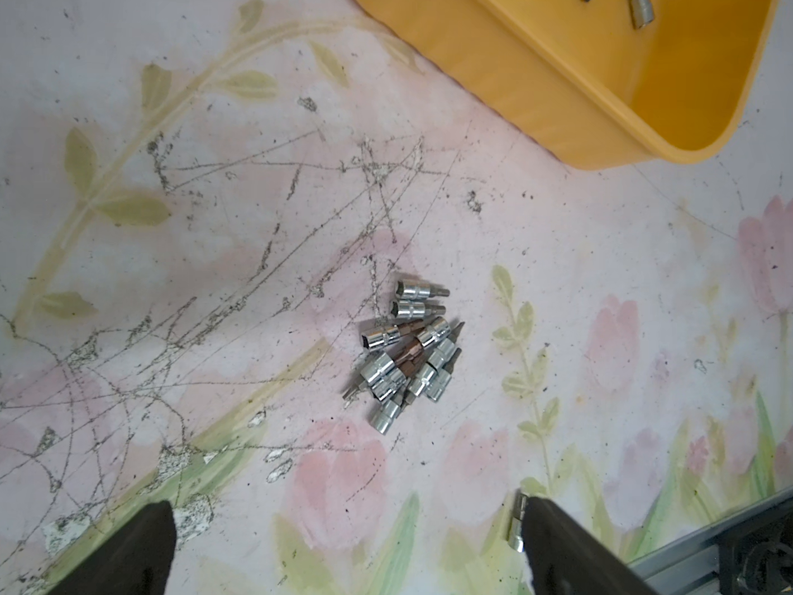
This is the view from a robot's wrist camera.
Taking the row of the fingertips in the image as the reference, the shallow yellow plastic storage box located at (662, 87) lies above it.
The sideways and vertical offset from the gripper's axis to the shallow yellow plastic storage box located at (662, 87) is 0.204 m to the right and 0.099 m up.
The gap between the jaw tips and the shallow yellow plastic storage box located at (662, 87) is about 0.313 m.
